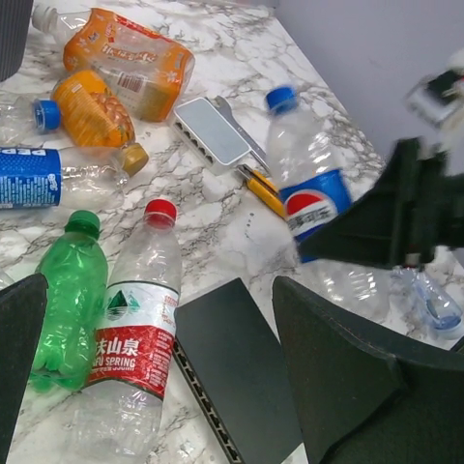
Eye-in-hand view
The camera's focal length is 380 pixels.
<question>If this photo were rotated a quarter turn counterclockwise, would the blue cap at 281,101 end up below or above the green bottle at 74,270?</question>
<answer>Above</answer>
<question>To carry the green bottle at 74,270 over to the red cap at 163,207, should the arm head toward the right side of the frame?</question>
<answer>Yes</answer>
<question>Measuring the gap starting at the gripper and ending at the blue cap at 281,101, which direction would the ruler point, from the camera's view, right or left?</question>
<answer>Right</answer>
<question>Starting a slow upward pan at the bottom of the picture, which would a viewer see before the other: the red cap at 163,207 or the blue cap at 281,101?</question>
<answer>The red cap</answer>
